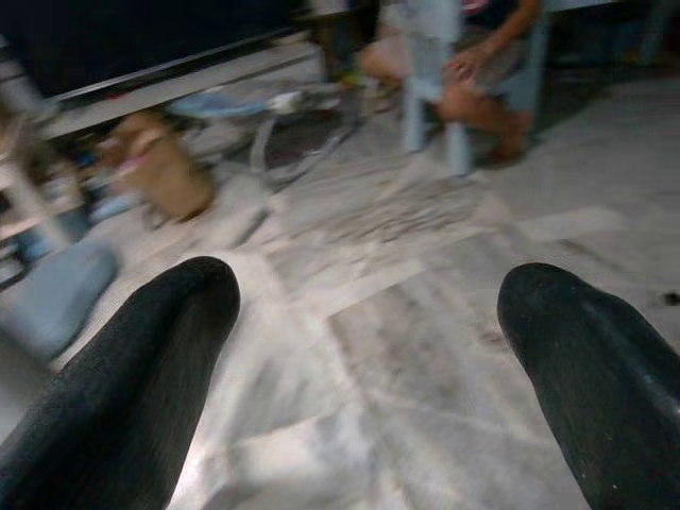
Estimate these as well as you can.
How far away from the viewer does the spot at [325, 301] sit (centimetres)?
approximately 114.2 centimetres
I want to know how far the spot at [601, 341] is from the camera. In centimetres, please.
approximately 6.8 centimetres
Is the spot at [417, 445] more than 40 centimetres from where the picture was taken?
yes
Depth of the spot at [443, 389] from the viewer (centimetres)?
approximately 90.9 centimetres
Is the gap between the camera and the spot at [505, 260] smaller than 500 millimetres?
no
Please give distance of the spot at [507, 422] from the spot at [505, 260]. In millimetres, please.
approximately 451 millimetres
